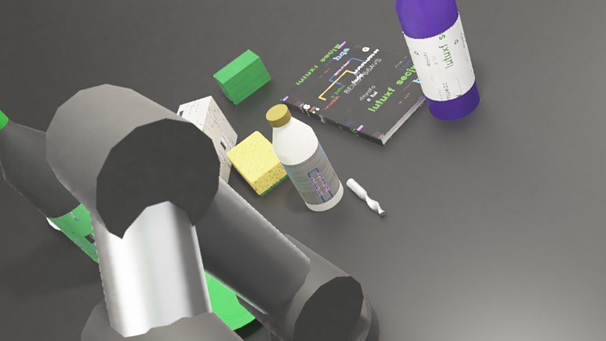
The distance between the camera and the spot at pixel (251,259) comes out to 51.3cm.
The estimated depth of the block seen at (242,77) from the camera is 108.3cm.
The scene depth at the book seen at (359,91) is 95.5cm.
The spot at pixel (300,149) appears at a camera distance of 74.8cm.
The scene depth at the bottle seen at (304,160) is 75.9cm.
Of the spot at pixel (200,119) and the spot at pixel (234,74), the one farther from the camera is the spot at pixel (234,74).
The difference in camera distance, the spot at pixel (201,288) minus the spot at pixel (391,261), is -29.8cm.
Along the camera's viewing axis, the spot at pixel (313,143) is 76.0cm out.
